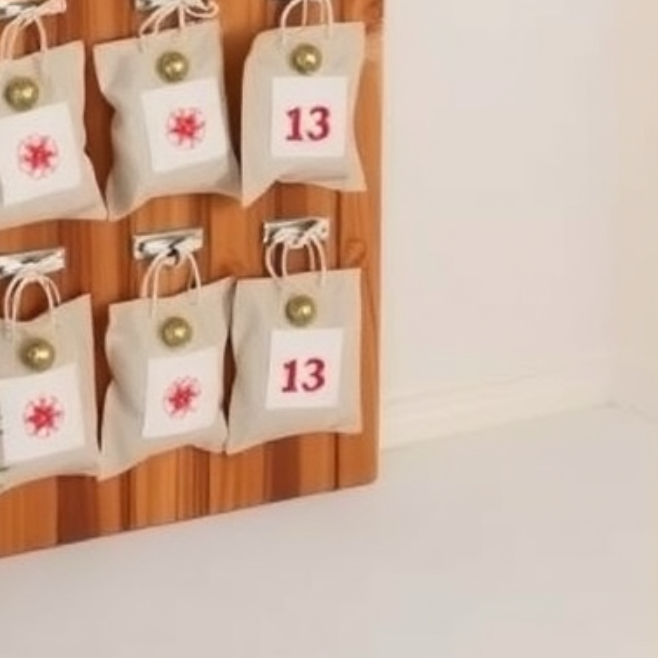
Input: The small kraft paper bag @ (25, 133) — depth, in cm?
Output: 186.2
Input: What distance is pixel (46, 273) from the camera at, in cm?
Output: 190.4
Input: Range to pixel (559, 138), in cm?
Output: 217.5
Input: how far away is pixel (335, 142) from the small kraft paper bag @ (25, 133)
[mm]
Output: 238
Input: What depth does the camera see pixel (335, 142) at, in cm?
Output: 197.9
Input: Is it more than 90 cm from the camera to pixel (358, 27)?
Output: yes
